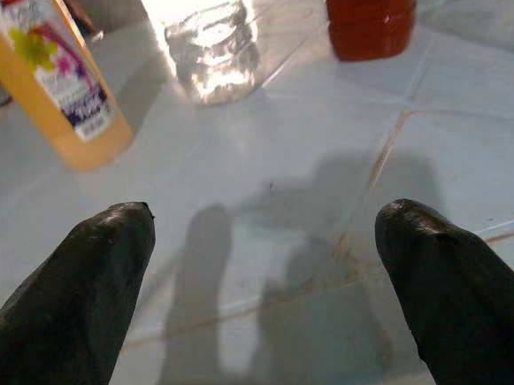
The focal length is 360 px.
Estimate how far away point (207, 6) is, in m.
0.23
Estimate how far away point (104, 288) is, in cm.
7.0
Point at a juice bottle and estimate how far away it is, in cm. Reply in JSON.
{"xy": [24, 32], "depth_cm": 18.6}
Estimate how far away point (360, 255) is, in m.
0.13
